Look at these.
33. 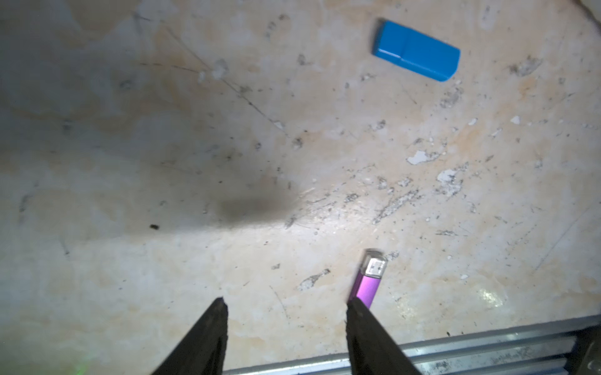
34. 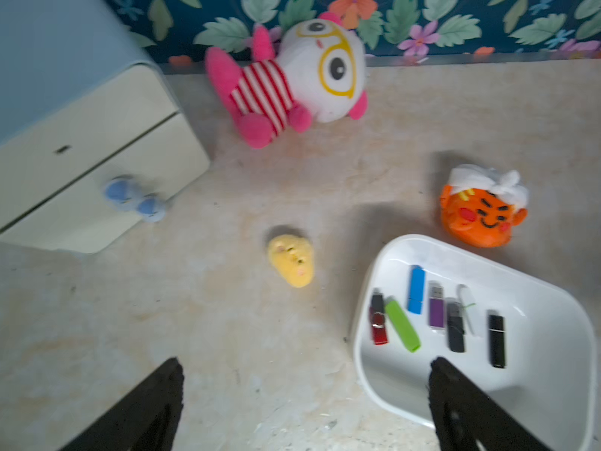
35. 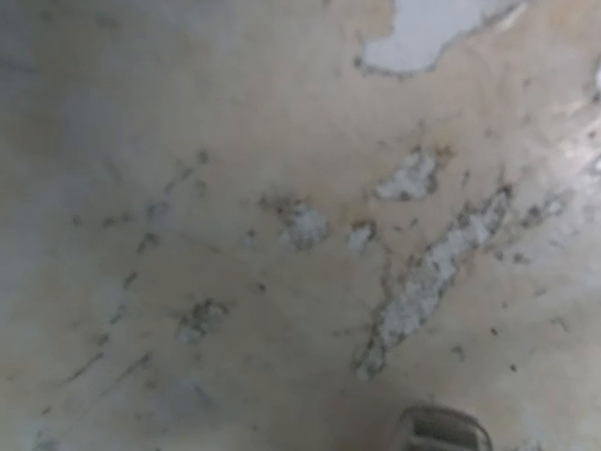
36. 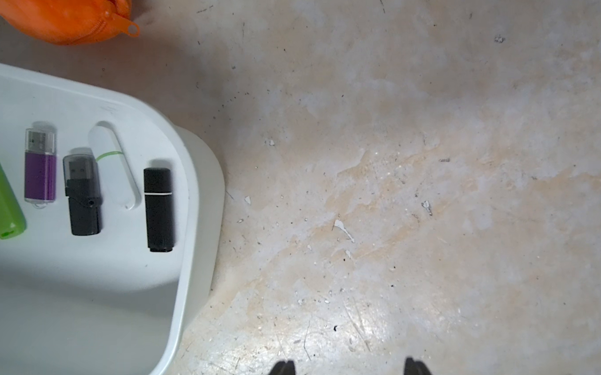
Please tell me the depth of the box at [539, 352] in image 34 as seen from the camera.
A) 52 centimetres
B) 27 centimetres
B) 27 centimetres
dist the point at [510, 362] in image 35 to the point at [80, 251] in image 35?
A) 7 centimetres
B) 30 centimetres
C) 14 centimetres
A) 7 centimetres
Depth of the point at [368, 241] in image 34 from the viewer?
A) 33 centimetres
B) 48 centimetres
A) 33 centimetres
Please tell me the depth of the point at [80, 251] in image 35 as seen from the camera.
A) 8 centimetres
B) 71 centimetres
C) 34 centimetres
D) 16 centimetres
A) 8 centimetres
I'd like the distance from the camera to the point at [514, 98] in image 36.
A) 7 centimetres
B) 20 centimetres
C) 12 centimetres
B) 20 centimetres
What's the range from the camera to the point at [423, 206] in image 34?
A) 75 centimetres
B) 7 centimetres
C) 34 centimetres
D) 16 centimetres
C) 34 centimetres
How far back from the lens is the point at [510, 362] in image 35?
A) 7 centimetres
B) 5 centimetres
A) 7 centimetres
